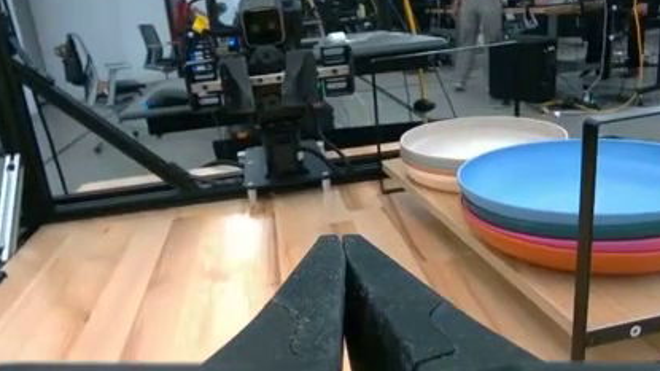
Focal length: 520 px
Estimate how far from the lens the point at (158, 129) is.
47.5 inches.

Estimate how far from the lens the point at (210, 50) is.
22.1 inches.

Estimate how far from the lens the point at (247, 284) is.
20.0 inches.

